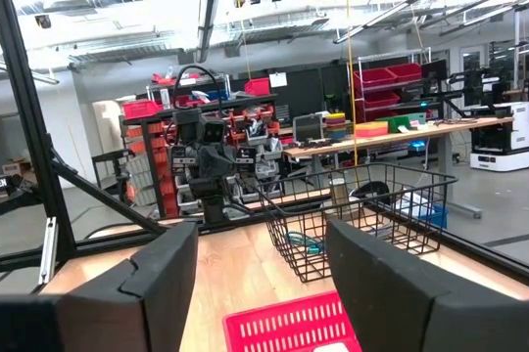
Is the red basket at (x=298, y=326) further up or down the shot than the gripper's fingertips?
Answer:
down
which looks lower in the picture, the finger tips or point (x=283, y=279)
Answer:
point (x=283, y=279)
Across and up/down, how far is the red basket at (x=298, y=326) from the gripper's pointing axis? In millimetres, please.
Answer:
63 millimetres to the right and 215 millimetres down
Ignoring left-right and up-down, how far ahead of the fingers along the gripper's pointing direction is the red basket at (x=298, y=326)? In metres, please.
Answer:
0.170 metres
